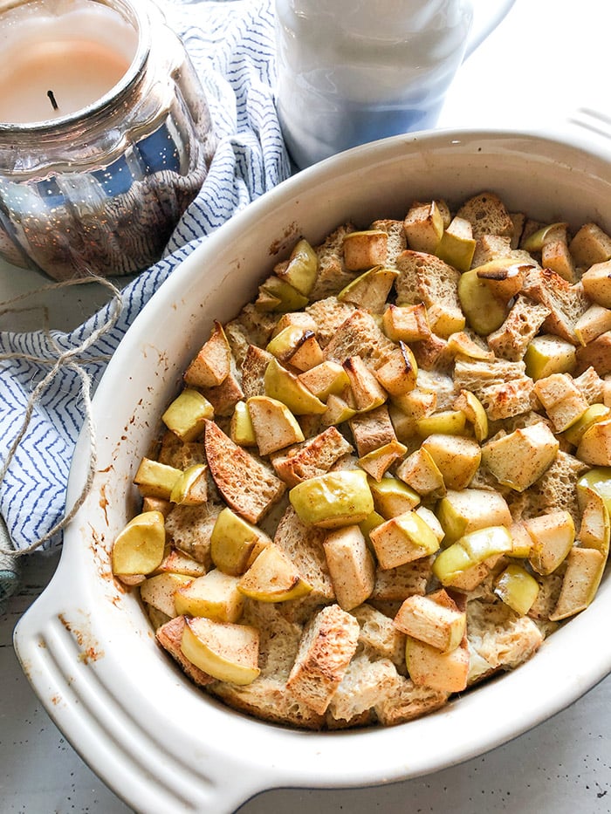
Estimate, in the real 3D scene, the distance from the toasted bread piece at (270, 702) to the apple slice at (222, 649).
Options: 2.5 centimeters | 1.2 centimeters
=> 2.5 centimeters
Tell me how far into the scene the toasted bread piece at (270, 702) sits, measured from the camera.
Options: 42.5 centimeters | 82.6 centimeters | 160.4 centimeters | 21.9 centimeters
=> 42.5 centimeters
So how far away from us is the apple slice at (222, 649) in this picture?
Options: 309.8 centimeters | 159.4 centimeters | 82.1 centimeters | 42.2 centimeters
=> 42.2 centimeters
Estimate how far from the lens the apple chunk at (333, 499) is.
Options: 43.3 centimeters | 75.5 centimeters | 131.6 centimeters
=> 43.3 centimeters
What's the range from the camera to the spot at (442, 10)?
Options: 16.7 centimeters | 45.2 centimeters | 10.1 centimeters | 27.4 centimeters
=> 45.2 centimeters
How far do you reckon the spot at (72, 181) is from the apple chunk at (333, 499)?
Options: 16.1 centimeters | 29.0 centimeters
=> 16.1 centimeters
Give me the range from the camera to the spot at (72, 181).
Options: 47.4 centimeters | 93.4 centimeters
=> 47.4 centimeters
What's the range from the camera to the spot at (143, 438)?
Options: 431.2 centimeters | 98.1 centimeters | 205.7 centimeters | 46.8 centimeters
=> 46.8 centimeters
